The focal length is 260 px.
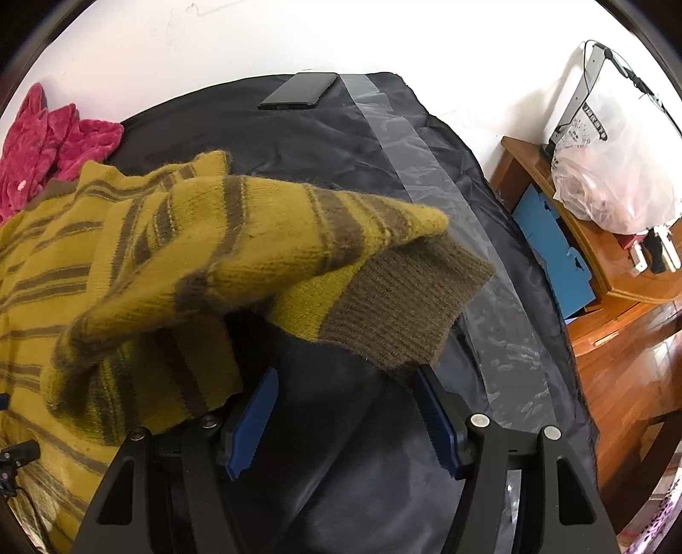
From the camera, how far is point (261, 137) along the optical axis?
0.228 m

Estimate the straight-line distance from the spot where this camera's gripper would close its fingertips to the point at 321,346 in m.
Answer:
0.018

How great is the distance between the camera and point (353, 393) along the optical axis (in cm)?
12.7

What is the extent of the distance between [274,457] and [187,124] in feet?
1.306

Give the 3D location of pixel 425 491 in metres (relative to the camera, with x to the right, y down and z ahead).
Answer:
(0.042, 0.099, 0.104)

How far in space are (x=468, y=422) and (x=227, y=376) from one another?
0.105 m

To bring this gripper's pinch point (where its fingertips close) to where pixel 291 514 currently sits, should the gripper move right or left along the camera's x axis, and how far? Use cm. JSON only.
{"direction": "left", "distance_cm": 2.7}

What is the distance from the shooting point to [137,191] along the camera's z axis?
179mm

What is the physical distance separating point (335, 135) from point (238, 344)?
214mm

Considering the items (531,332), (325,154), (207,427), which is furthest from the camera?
(325,154)

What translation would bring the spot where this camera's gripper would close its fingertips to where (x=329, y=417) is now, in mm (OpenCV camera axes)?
(-7, 23, -7)

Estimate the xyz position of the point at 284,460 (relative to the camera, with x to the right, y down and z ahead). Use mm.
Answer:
(-29, 80, 111)

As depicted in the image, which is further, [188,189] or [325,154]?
[325,154]

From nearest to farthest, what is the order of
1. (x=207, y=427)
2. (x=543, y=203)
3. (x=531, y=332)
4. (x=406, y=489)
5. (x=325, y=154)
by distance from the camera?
1. (x=207, y=427)
2. (x=406, y=489)
3. (x=531, y=332)
4. (x=325, y=154)
5. (x=543, y=203)

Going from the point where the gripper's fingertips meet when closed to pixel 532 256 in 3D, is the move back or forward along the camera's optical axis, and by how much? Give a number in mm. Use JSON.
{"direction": "forward", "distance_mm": 37}

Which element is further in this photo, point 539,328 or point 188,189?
point 539,328

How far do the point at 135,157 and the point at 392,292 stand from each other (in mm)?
372

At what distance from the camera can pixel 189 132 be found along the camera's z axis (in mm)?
247

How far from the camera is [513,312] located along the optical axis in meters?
0.147

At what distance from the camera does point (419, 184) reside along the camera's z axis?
19.5 centimetres

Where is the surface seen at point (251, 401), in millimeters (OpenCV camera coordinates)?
(-32, 37, 85)

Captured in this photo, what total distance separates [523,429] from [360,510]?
10.2 centimetres

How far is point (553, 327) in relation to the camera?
0.143 metres

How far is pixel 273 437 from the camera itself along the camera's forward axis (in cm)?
11.6

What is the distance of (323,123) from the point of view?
0.786ft

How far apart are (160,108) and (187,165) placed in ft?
1.102
